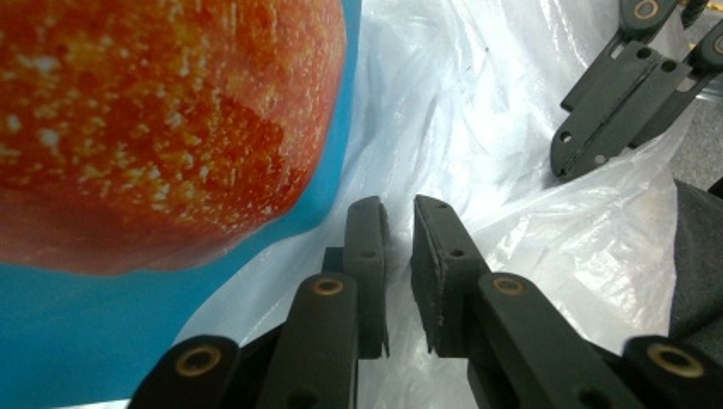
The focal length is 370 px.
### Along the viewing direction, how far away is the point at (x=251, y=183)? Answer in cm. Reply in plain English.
The point at (x=251, y=183) has a depth from the camera of 7.6 cm.

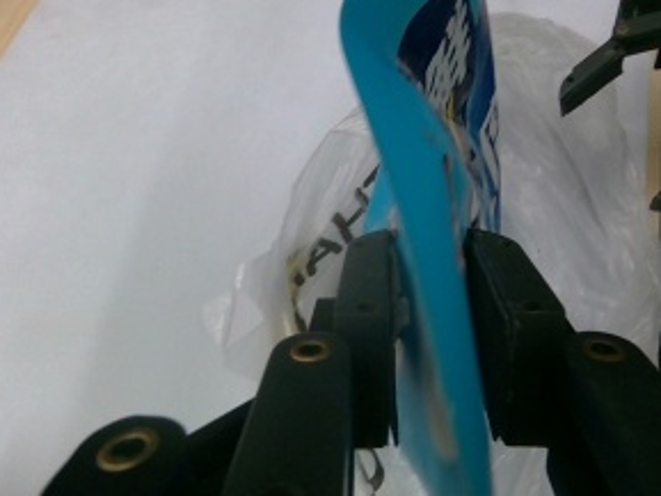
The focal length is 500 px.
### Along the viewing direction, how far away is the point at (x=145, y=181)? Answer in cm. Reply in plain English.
The point at (x=145, y=181) has a depth from the camera of 36.2 cm.

